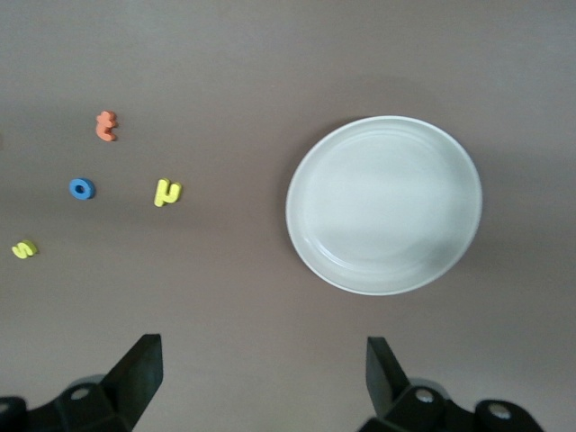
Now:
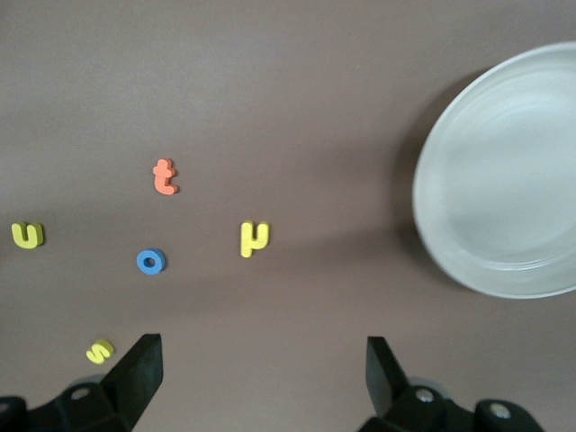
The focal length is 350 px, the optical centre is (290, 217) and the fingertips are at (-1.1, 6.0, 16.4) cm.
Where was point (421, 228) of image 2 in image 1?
[289, 220]
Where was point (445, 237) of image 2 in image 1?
[308, 232]
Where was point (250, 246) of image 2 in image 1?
[162, 199]
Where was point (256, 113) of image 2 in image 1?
[188, 97]
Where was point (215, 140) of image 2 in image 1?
[152, 108]
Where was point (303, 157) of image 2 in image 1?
[218, 141]
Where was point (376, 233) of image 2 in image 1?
[263, 215]
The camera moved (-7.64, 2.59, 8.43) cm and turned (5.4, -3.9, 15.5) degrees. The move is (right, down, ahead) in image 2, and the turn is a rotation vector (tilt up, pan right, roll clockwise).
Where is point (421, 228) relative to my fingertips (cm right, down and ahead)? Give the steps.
Same point in image 1: (289, 220)
Lens distortion: small
With the camera's turn undone = (289, 220) rotated by (-5.4, 3.9, -15.5) degrees = (318, 250)
Shift in x = 318 - 421 = -103 px
Pixels from centre = 318 - 290 = 28 px
Depth = (focal length × move right - pixels from centre × move ahead) / shift = (350 × (-7.64) - 28 × 8.43) / (-103) = (-2674 - 236.04) / (-103) = -2910.04 / (-103) = 28.3 cm
Right of the camera = (x - centre x) × depth / focal length = (421 - 290) × 28.3 / 350 = 10.6 cm
Down from the camera = (y - centre y) × depth / focal length = (228 - 217) × 28.3 / 350 = 0.9 cm
Offset = (right, down, depth) - fingertips = (10.6, 0.9, 28.3) - (-1.1, 6.0, 16.4) = (11.7, -5.1, 11.9) cm
Between the fingers? no
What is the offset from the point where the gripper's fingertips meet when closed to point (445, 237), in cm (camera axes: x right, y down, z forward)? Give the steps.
Same point in image 1: (308, 232)
Lens distortion: small
With the camera's turn undone = (308, 232) rotated by (-5.4, 3.9, -15.5) degrees = (340, 256)
Shift in x = 340 - 445 = -105 px
Pixels from centre = 340 - 290 = 50 px
Depth = (focal length × move right - pixels from centre × move ahead) / shift = (350 × (-7.64) - 50 × 8.43) / (-105) = (-2674 - 421.5) / (-105) = -3095.5 / (-105) = 29.5 cm
Right of the camera = (x - centre x) × depth / focal length = (445 - 290) × 29.5 / 350 = 13.1 cm
Down from the camera = (y - centre y) × depth / focal length = (237 - 217) × 29.5 / 350 = 1.7 cm
Offset = (right, down, depth) - fingertips = (13.1, 1.7, 29.5) - (-1.1, 6.0, 16.4) = (14.2, -4.3, 13.1) cm
Between the fingers? no
